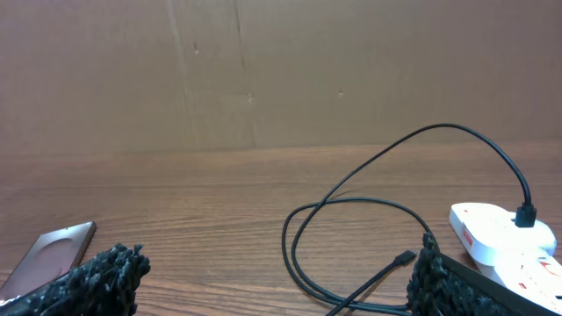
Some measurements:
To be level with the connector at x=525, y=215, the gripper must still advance 15 cm.
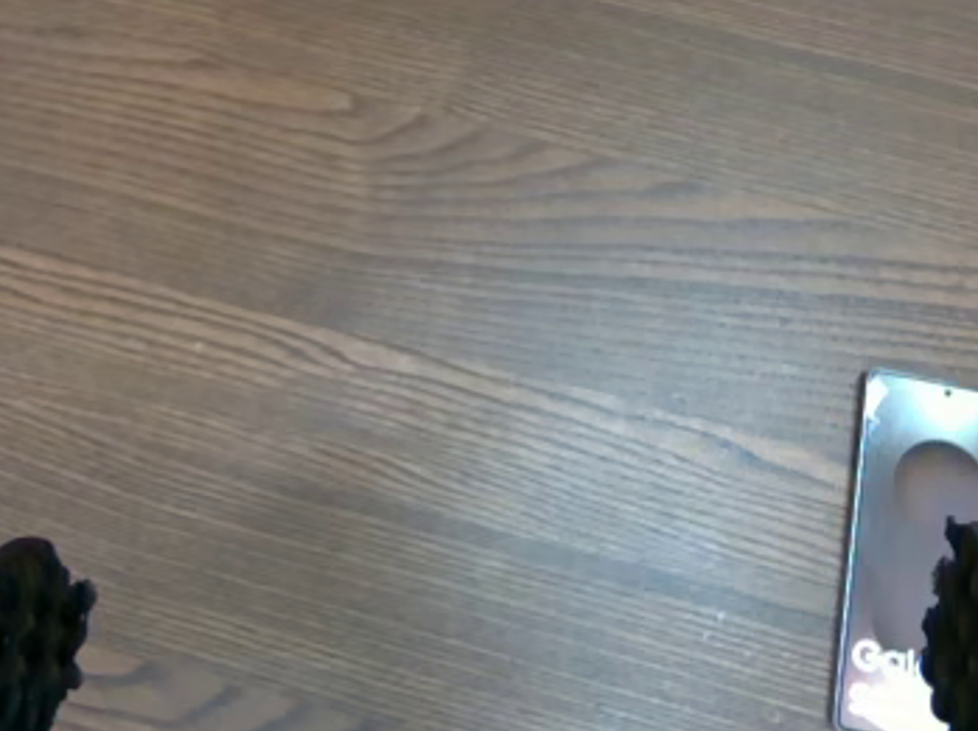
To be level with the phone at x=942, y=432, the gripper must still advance 28 cm.
